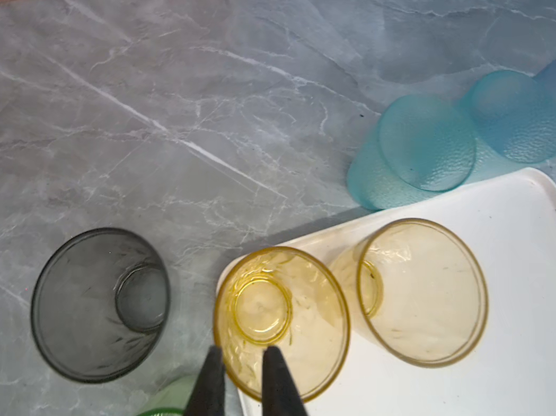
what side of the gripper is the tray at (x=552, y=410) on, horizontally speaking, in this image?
right
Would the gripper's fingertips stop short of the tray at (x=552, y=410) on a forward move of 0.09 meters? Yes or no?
Yes.
